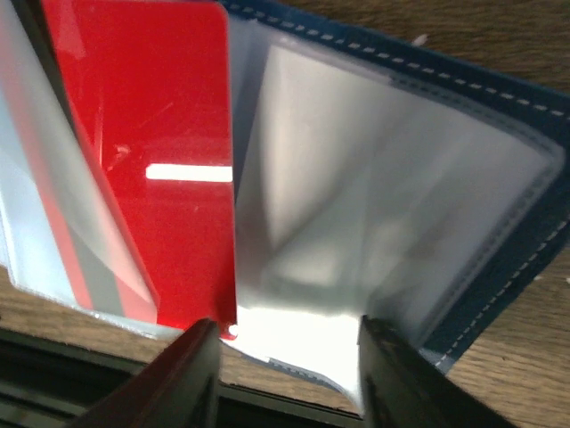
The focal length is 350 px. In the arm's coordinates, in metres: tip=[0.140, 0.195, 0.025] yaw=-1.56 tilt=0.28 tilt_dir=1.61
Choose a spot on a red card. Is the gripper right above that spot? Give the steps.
Red card: pixel (143, 64)
Where the gripper would land: (298, 315)
Offset right in the image ≈ -0.027 m
Offset up in the image ≈ 0.069 m
Image right, in the arm's axes = (cos(yaw), sin(yaw)) = (cos(-1.56), sin(-1.56)) = (0.011, -1.000)
Image up, in the arm's axes = (-sin(yaw), cos(yaw)) = (1.000, 0.011)
Move = offset right × image right + offset up × image up = -0.027 × (0.011, -1.000) + 0.069 × (1.000, 0.011) = (0.069, 0.028) m
Target = tip + move = (0.140, 0.195) + (0.069, 0.028) = (0.209, 0.223) m
Length of the move = √(0.069² + 0.028²) = 0.074 m
Lined up (within 0.02 m)? 0.074 ≥ 0.02, so no
